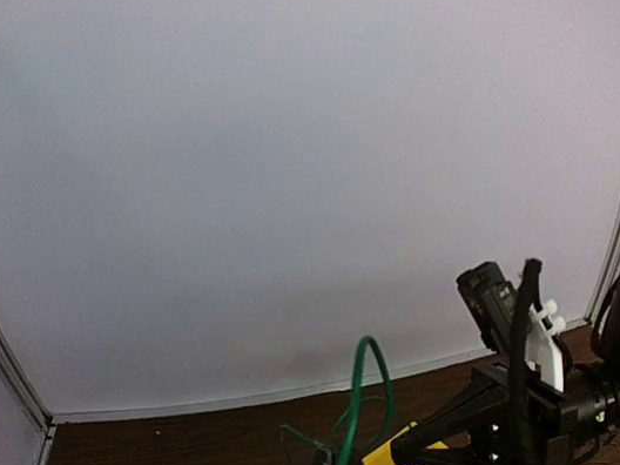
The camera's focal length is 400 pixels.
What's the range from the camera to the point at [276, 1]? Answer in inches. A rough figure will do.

It's 16 inches away.

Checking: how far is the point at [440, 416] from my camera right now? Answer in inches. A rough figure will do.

That's 9 inches.

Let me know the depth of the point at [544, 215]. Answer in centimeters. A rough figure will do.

Estimated at 61 centimeters.

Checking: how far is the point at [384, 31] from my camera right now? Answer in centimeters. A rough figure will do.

It's about 45 centimeters away.

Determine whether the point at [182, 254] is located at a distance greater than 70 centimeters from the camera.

no

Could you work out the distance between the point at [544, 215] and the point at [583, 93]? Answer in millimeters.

Just about 228 millimeters.

